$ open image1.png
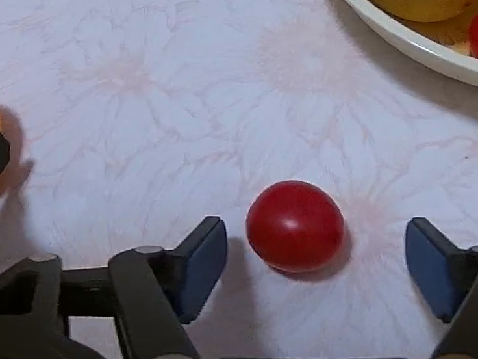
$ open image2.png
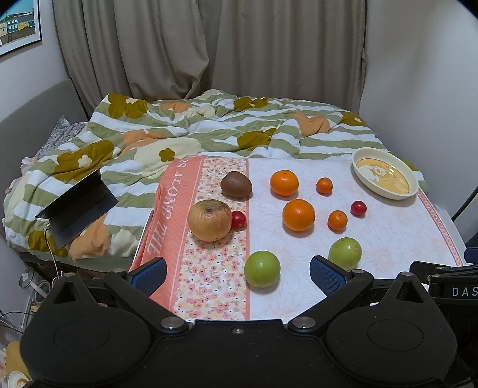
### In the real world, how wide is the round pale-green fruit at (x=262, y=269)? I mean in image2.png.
5.0 cm

